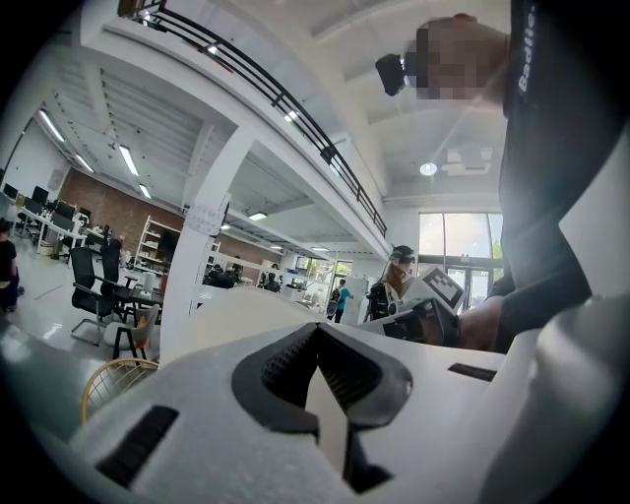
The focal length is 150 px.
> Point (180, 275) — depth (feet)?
2.9 feet.
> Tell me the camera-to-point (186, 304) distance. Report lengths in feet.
3.0 feet.
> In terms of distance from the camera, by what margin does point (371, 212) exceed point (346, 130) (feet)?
3.6 feet.
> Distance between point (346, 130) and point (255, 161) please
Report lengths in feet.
9.0 feet.
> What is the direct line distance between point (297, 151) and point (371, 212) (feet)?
10.6 feet.
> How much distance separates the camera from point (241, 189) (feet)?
9.1 feet.
